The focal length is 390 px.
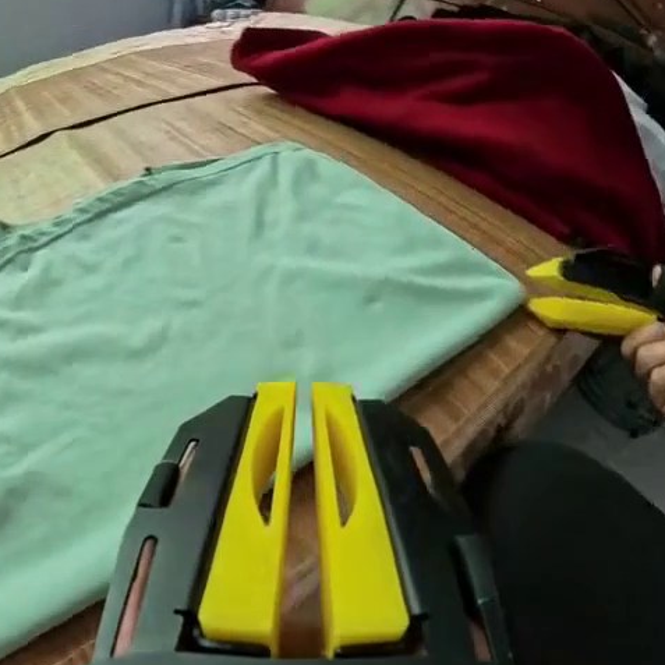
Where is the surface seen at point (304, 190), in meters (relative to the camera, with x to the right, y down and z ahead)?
(-0.034, -0.184, 0.495)

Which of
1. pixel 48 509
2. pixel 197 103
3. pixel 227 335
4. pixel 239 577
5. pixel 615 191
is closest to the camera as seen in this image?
pixel 239 577

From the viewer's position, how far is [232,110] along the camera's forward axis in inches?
28.33

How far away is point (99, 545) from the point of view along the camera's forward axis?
7.54 inches

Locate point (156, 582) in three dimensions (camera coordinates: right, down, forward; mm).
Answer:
(-32, 45, 58)

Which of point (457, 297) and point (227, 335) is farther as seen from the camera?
point (457, 297)

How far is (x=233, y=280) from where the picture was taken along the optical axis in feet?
1.192

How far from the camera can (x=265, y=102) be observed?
773 mm

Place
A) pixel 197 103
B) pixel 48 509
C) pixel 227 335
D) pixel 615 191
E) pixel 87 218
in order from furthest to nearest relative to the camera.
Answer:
pixel 197 103, pixel 615 191, pixel 87 218, pixel 227 335, pixel 48 509

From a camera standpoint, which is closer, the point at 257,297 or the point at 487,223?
the point at 257,297

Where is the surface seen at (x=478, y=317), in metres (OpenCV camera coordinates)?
(0.142, -0.018, 0.372)

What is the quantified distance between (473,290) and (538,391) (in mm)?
126

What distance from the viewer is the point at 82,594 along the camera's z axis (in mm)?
165

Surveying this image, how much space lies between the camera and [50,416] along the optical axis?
0.245 m

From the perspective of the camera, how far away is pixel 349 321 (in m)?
0.348

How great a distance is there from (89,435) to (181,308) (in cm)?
13.6

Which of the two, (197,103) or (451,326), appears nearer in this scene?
(451,326)

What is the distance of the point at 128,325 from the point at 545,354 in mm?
405

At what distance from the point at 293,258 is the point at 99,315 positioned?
195 millimetres

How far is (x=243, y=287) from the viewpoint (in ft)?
1.175

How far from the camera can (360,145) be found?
66.0cm

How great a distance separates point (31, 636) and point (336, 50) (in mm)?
843

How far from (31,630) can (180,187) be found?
0.475m
